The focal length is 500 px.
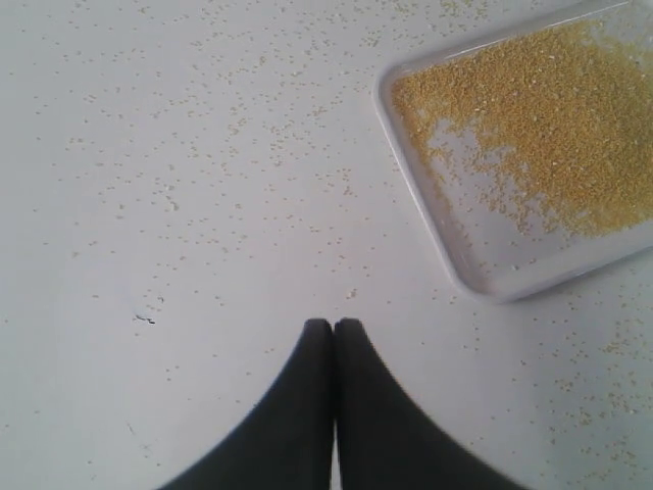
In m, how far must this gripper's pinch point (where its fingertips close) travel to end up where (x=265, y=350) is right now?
0.231

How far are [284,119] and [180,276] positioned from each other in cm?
13.8

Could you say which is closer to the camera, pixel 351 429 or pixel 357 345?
pixel 351 429

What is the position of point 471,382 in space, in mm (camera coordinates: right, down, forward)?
(98, 107, 337)

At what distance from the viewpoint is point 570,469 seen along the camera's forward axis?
1.060 ft

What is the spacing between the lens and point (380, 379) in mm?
88

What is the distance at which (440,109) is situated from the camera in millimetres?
377

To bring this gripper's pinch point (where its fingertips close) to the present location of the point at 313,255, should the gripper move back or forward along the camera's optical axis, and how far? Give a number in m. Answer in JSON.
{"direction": "forward", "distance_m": 0.237}

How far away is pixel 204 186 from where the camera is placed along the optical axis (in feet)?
1.204

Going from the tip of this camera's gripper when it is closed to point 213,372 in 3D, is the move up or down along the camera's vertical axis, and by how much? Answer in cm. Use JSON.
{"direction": "down", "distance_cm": 6.8}

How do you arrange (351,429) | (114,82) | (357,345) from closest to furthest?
(351,429) → (357,345) → (114,82)

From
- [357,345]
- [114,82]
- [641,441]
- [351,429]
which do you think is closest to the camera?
[351,429]

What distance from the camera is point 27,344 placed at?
339mm

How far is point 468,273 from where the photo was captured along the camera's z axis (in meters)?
0.352

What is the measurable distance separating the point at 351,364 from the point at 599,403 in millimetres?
312

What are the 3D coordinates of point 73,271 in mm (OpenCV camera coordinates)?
(-174, 34, 351)

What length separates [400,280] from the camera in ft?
1.159

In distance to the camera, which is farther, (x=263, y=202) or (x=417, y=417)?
(x=263, y=202)

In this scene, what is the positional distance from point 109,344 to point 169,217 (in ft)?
0.308

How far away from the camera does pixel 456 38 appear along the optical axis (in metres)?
0.392

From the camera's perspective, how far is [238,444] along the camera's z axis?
6.9 centimetres

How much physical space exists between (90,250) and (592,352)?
13.84 inches

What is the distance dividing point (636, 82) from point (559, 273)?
0.160 m

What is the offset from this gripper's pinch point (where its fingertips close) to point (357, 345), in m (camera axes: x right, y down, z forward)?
(0.005, -0.007, -0.018)

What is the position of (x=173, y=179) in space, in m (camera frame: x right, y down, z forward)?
(-0.111, -0.031, 0.368)

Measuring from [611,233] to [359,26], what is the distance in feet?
0.795
